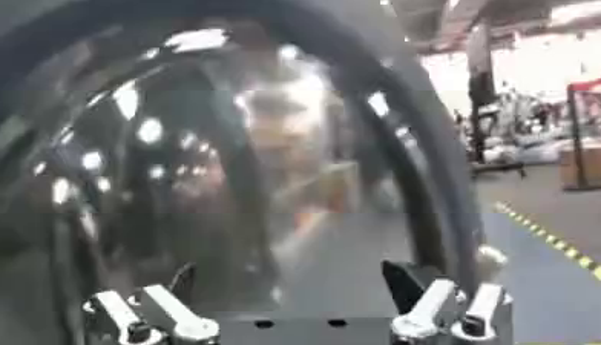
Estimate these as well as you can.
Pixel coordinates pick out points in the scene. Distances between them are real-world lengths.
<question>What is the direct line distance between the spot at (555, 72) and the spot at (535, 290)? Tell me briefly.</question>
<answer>Roughly 6.92 meters in a straight line.</answer>
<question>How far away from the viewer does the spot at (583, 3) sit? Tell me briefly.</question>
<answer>The spot at (583, 3) sits about 8.17 meters away.</answer>
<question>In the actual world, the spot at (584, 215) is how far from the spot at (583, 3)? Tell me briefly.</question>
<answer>6.16 meters</answer>
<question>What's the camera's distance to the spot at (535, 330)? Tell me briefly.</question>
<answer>The camera is 1.63 meters from the spot at (535, 330).</answer>
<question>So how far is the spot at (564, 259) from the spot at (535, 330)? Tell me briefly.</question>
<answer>Somewhere around 0.94 meters.</answer>
